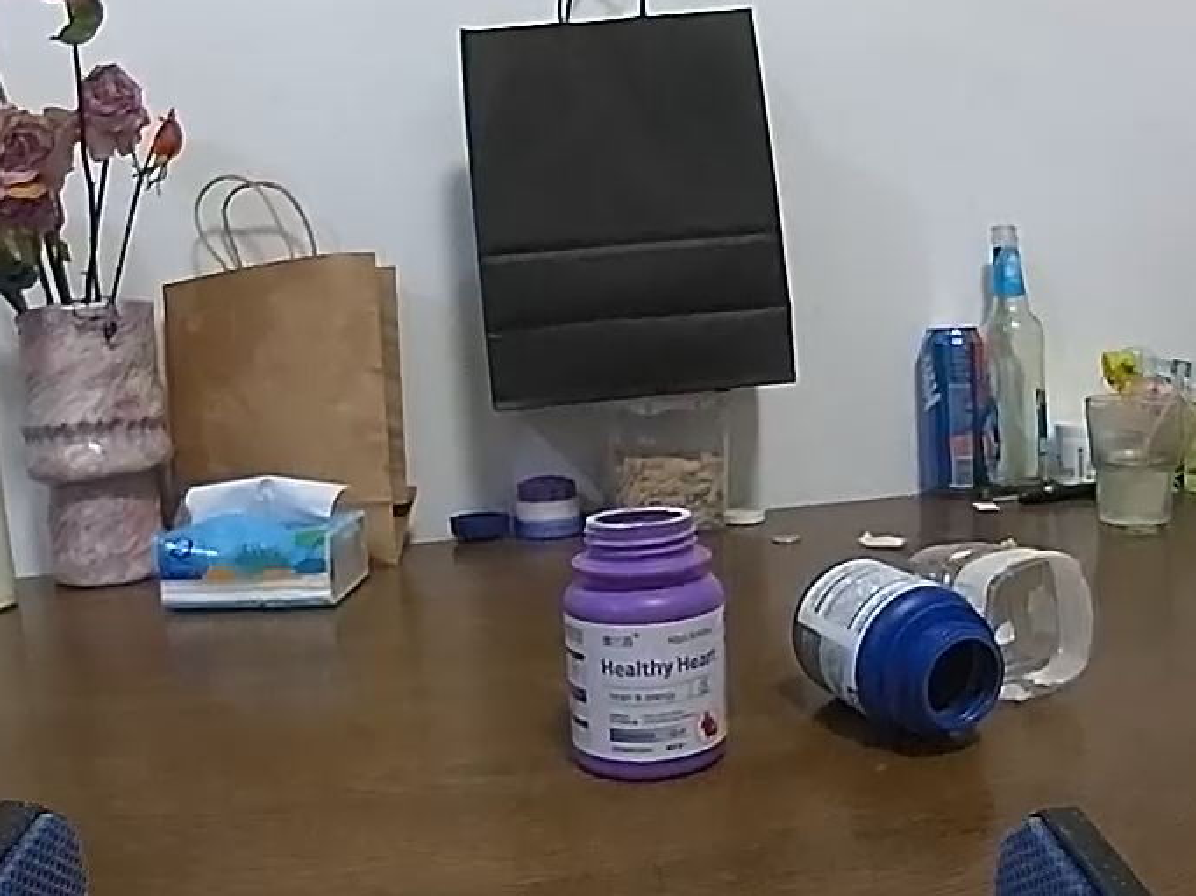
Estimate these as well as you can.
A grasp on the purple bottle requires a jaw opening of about 6.1 centimeters.
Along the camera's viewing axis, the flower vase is 84.5 centimeters out.
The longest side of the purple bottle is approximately 10.5 centimeters.
